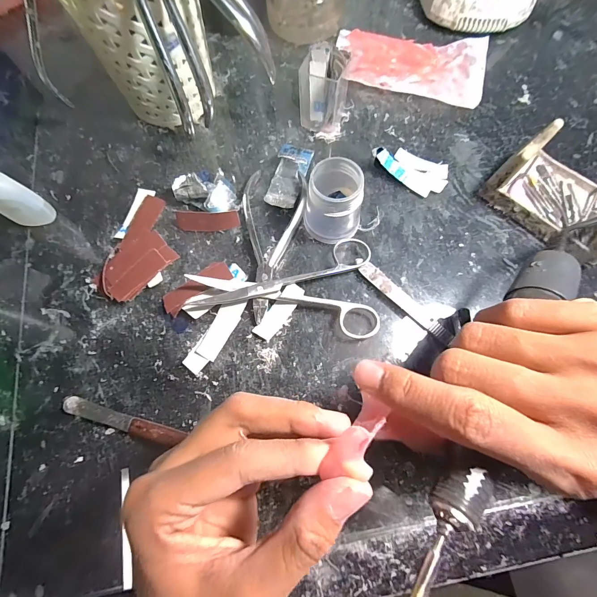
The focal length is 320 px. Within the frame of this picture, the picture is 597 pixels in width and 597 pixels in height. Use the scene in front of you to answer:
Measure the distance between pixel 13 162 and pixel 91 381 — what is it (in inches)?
8.59

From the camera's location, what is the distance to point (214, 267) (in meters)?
0.249

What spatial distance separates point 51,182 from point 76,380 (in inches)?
6.93

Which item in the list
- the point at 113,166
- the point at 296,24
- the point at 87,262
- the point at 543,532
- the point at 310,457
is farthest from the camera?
the point at 296,24

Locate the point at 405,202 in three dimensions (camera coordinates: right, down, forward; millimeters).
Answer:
(90, -81, 272)

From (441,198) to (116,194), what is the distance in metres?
0.276

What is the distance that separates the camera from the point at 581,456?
0.335ft

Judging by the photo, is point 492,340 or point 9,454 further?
point 9,454

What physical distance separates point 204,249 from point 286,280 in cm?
7.4

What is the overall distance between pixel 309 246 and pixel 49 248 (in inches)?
8.20

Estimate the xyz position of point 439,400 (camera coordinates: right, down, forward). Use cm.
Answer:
(4.7, 3.4, 10.8)

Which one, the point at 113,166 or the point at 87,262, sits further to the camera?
the point at 113,166

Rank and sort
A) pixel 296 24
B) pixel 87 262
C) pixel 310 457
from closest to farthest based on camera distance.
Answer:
pixel 310 457
pixel 87 262
pixel 296 24

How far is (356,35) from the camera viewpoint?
32.7cm

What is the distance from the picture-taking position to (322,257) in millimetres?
259

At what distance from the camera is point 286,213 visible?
0.267m

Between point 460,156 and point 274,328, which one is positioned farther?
point 460,156

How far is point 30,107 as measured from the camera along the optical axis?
307 mm

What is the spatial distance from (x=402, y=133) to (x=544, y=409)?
0.261 meters

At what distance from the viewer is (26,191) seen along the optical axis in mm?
242

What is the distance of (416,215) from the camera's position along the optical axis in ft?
0.882

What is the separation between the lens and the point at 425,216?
0.268 metres

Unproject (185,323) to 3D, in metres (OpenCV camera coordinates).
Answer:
(-0.083, 0.018, 0.238)
